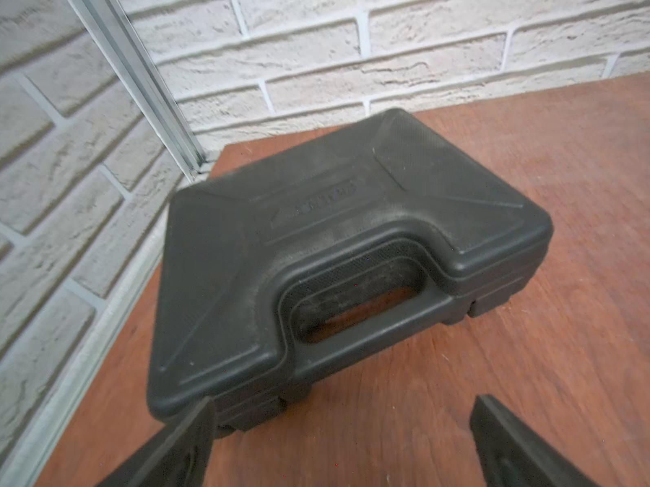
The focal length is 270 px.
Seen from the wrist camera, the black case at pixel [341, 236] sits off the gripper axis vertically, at 1.5 cm up.
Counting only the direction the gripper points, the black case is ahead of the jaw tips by 9.6 cm.
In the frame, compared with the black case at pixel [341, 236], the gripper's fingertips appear lower.
